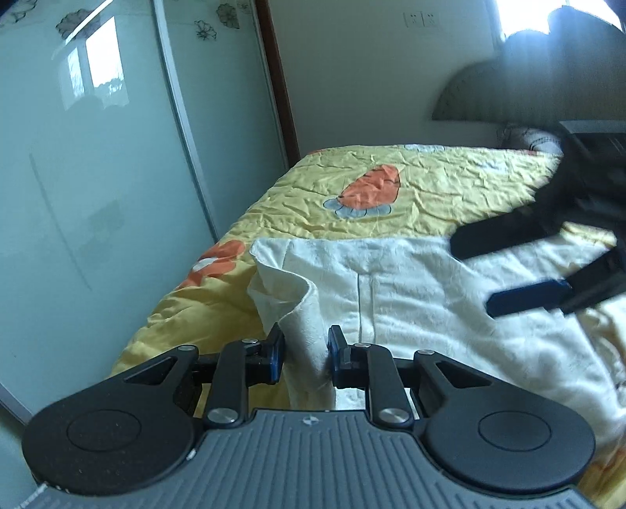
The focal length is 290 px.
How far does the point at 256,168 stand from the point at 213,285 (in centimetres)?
102.7

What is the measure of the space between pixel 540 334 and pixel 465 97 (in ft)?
4.553

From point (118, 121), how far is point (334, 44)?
1.153m

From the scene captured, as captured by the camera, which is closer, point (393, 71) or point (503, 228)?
point (503, 228)

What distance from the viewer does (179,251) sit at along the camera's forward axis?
0.747m

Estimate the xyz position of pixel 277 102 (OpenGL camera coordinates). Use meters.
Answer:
(-0.168, 0.842, -1.369)

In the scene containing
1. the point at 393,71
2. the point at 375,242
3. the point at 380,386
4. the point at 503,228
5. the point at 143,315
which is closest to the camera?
the point at 380,386

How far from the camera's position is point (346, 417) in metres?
0.061

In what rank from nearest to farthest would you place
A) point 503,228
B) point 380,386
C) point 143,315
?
point 380,386, point 503,228, point 143,315

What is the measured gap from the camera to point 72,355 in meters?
0.413

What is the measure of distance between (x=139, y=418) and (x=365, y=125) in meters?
1.544

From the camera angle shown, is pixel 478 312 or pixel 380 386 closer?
pixel 380 386

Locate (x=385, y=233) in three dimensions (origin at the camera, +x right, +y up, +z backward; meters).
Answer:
(0.090, 0.034, -0.333)

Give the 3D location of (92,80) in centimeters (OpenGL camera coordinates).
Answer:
(-46.6, 39.0, -40.1)

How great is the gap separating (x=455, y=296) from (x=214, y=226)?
2.670ft

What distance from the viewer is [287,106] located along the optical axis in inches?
54.92

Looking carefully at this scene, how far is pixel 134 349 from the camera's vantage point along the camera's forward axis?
0.227m

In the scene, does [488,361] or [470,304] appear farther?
[470,304]

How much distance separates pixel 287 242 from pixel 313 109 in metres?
1.365

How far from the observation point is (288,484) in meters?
0.040

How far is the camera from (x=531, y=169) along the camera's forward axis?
0.470 metres

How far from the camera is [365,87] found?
1.252m

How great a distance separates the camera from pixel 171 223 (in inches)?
27.93
